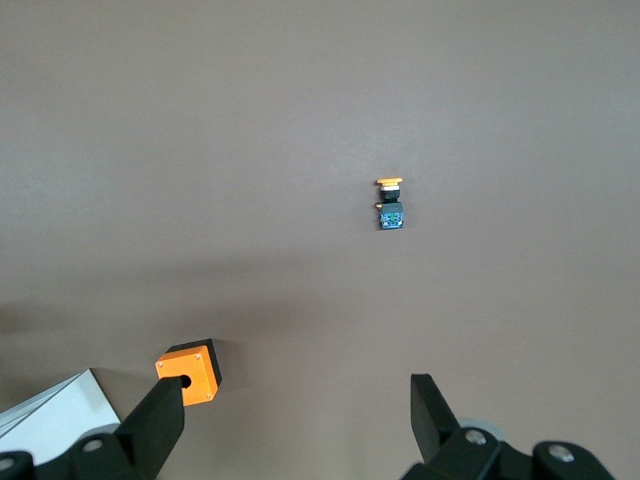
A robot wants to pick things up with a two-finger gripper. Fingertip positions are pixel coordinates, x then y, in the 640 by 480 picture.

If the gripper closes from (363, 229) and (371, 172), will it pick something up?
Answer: No

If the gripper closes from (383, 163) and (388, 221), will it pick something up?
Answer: No

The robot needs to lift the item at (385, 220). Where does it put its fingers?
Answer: [[369, 205], [406, 202]]

